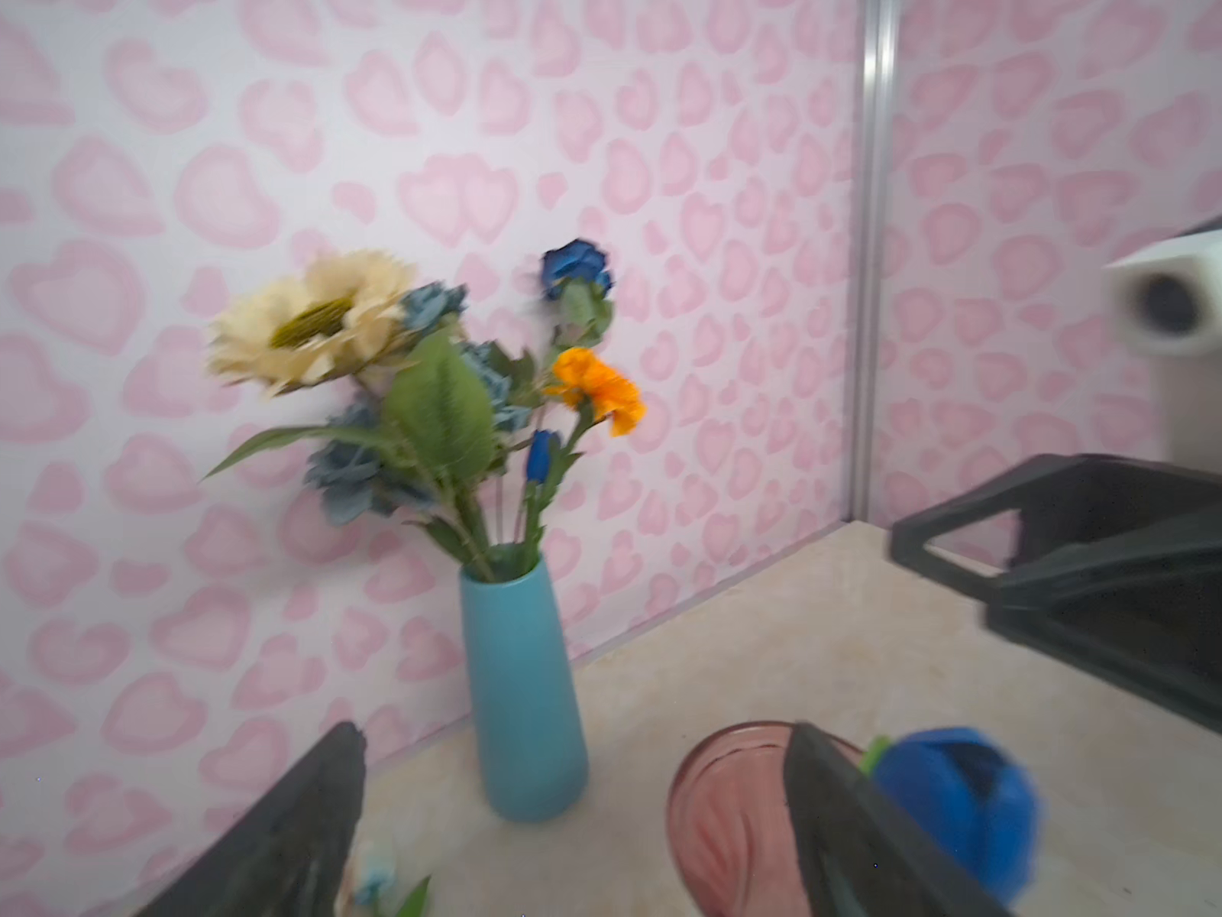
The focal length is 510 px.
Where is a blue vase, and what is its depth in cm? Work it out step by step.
Location: (523, 695)
Edge pixels: (472, 700), (574, 686)
Span in pixels = √((574 - 472)² + (700 - 686)²) = 103 px
Real span ≈ 8.4 cm
Distance = focal length · real span / span in pixels = 510 · 8.4 / 103 = 41.6 cm
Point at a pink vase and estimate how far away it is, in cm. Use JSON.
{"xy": [732, 845], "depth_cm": 21.8}
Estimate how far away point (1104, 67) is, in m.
0.537
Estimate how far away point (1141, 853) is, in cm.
36.5
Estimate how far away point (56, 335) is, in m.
0.371
